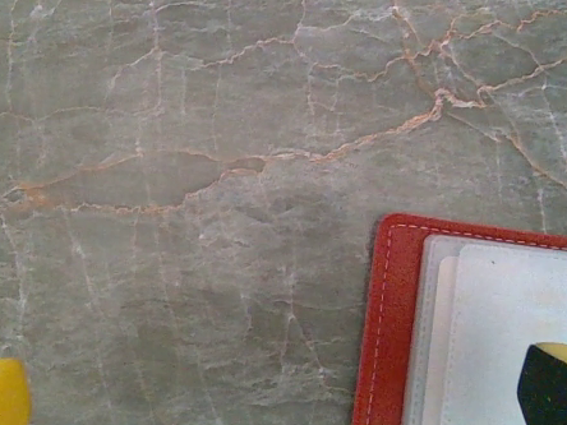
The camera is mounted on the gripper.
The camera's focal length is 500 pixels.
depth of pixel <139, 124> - 14.6 centimetres
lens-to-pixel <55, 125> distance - 14.6 centimetres
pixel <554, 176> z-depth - 14.3 centimetres
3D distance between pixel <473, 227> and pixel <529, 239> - 1.5 centimetres
